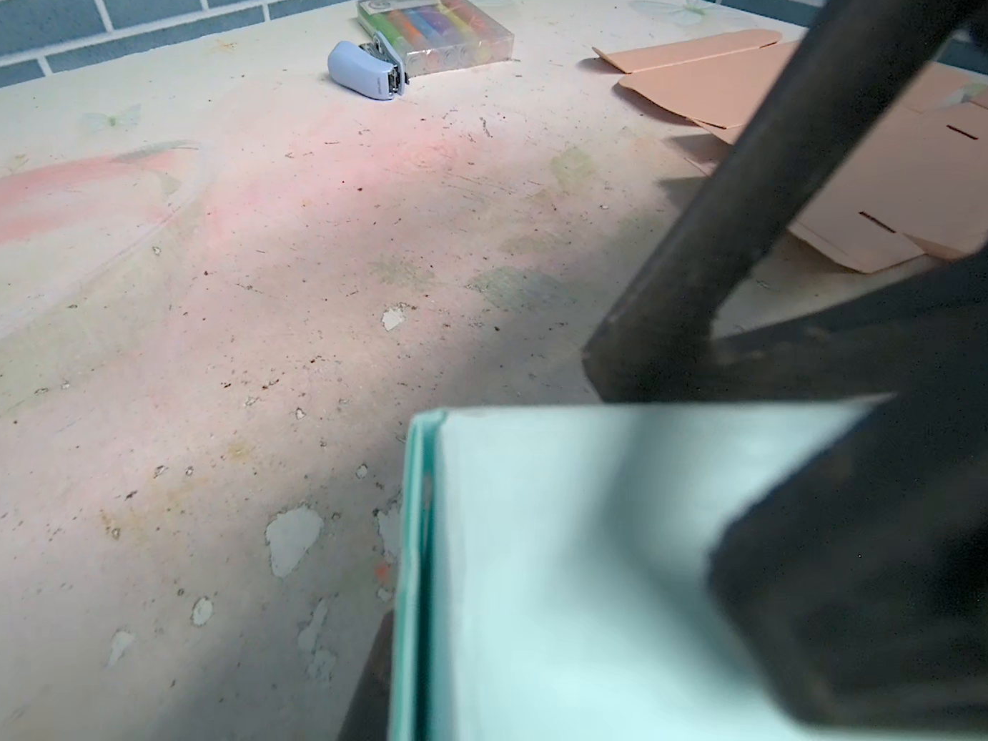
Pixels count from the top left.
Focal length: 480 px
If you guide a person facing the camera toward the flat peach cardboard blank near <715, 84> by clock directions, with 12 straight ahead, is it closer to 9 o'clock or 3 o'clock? 9 o'clock.
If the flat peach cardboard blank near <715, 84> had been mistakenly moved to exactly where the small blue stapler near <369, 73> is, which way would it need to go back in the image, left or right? Right.
